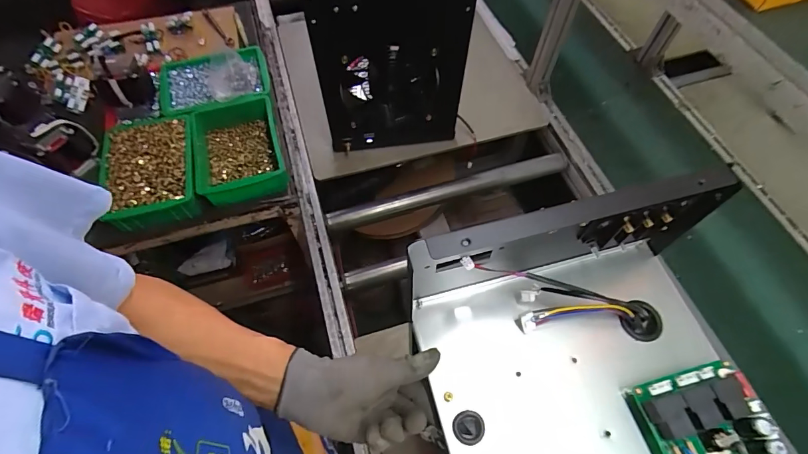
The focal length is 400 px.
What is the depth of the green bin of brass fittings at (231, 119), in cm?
88.9
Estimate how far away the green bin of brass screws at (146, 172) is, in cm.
83.7
